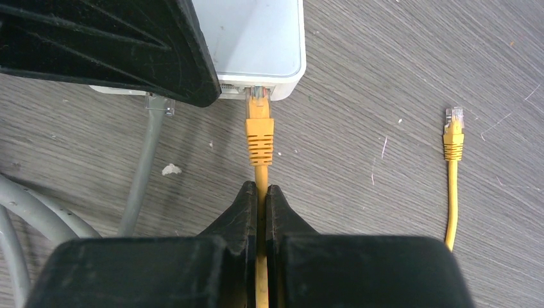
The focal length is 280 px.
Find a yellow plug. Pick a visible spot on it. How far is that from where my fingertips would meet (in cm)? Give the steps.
Where the fingertips would meet: pixel (263, 191), depth ≈ 14.9 cm
Yellow plug: pixel (454, 137), depth ≈ 22.5 cm
Ahead = object depth - fingertip depth = 22.5 - 14.9 = 7.6 cm
Right of the fingertips ≈ 15.5 cm
Down from the fingertips ≈ -3.4 cm
Straight-line distance = sqrt(ahead^2 + right^2 + down^2) = sqrt(7.6^2 + 15.5^2 + (-3.4)^2) = 17.6 cm
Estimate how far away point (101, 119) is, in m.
0.147
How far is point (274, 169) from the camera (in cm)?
18.2
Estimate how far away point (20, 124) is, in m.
0.135
